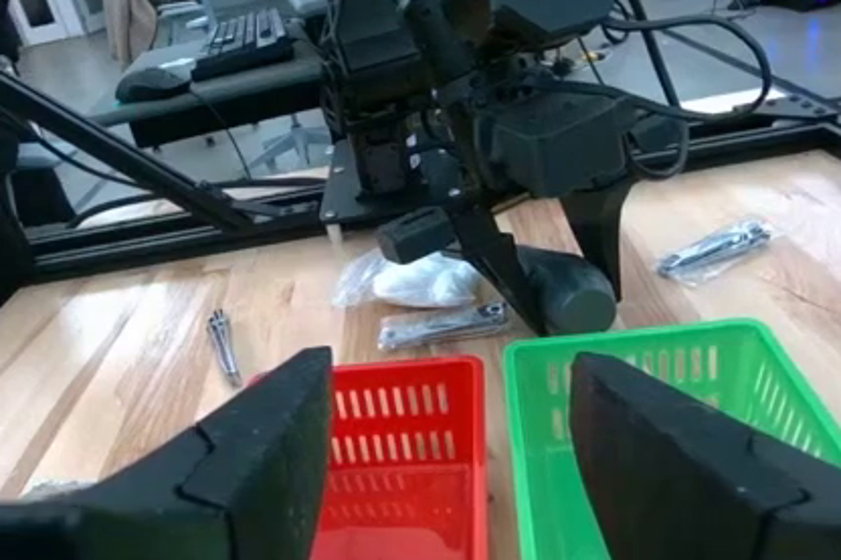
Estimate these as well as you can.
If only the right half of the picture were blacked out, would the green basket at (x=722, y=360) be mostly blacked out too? yes
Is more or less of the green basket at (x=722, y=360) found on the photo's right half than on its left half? more
